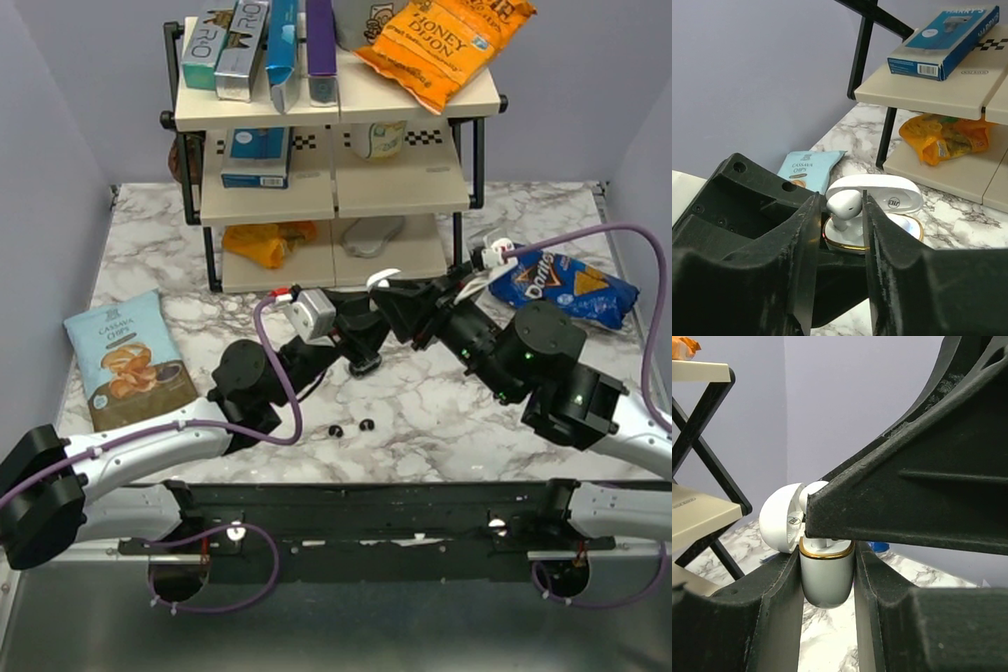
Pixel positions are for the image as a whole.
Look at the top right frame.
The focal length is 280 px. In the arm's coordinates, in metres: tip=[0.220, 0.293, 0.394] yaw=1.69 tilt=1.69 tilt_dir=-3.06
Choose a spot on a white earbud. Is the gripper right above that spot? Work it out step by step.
White earbud: at (844, 202)
Going straight down, the gripper lands at: (842, 205)
Gap right in the image ≈ 0.002 m
Gap up in the image ≈ 0.000 m
Image right, in the arm's axes = (cos(yaw), sin(yaw)) = (cos(1.69), sin(1.69)) = (-0.119, 0.993)
Image up, in the arm's axes = (-sin(yaw), cos(yaw)) = (-0.993, -0.119)
Move = gap right · image right + gap up · image up = 0.002 · (-0.119, 0.993) + 0.000 · (-0.993, -0.119) = (0.000, 0.002) m
Goal = tip + move = (0.220, 0.293) + (0.000, 0.002) = (0.220, 0.295) m
Length of the move = √(0.000² + 0.002²) = 0.002 m
Lined up (within 0.02 m)? 0.002 < 0.02, so yes
